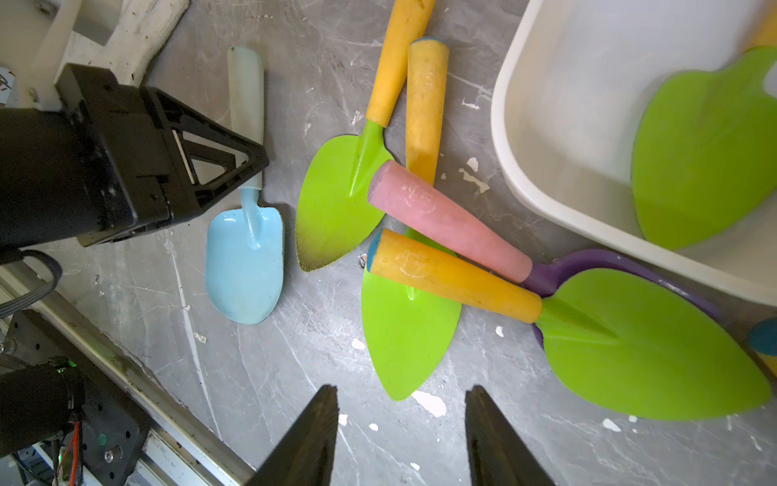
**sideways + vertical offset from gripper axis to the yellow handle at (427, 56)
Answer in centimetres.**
1.9 right, 10.8 up

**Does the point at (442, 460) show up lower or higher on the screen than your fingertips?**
lower

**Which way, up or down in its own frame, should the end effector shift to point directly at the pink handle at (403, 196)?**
up

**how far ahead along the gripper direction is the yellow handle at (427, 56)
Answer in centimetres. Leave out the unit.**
13.0

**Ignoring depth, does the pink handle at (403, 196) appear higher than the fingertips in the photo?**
yes

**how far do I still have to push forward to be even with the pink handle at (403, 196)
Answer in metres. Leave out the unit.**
0.077

